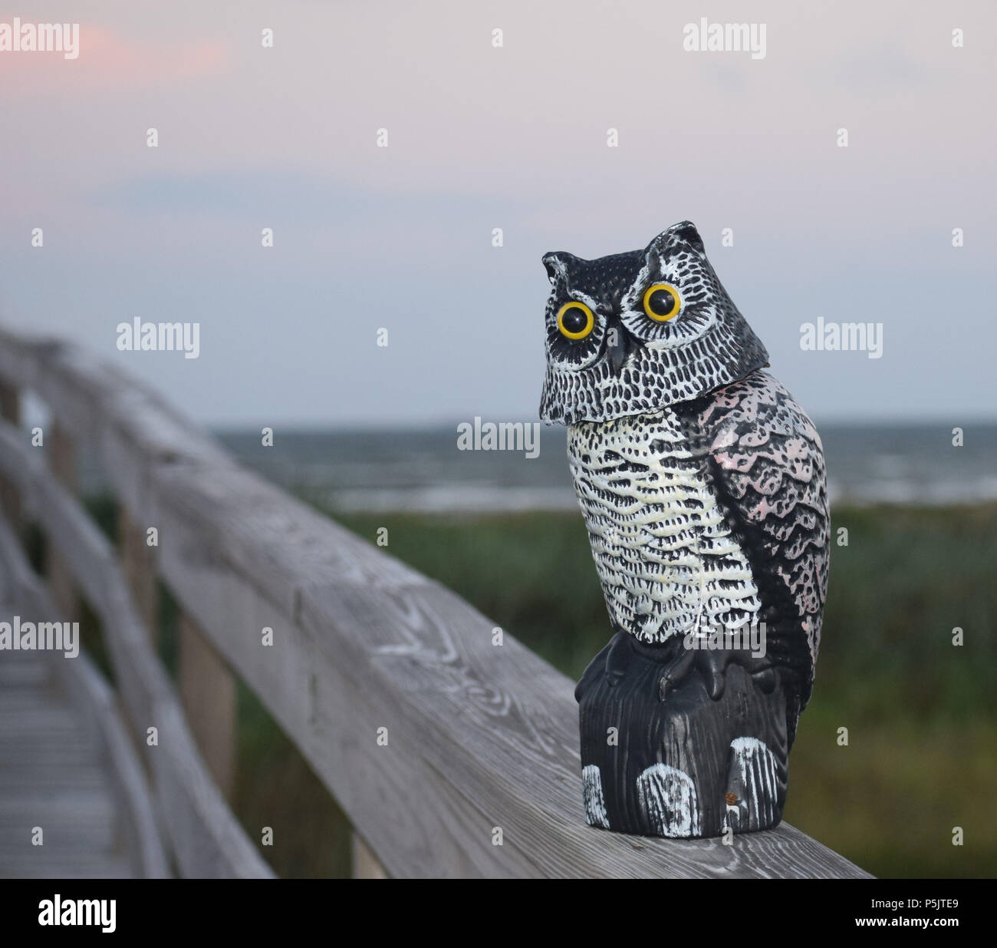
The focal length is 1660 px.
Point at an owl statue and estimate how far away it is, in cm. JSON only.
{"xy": [685, 540], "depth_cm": 108.0}
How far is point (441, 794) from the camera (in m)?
1.230
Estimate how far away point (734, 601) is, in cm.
108.0
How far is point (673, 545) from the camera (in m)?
1.081
